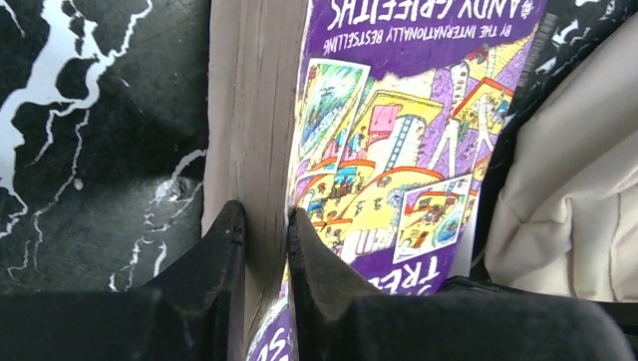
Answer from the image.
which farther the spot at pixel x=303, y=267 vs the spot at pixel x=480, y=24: The spot at pixel x=480, y=24.
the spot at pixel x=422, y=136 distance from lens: 17.8 cm.
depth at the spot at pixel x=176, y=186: 15.4 cm.
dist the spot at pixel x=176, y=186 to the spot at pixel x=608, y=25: 23.6 cm.
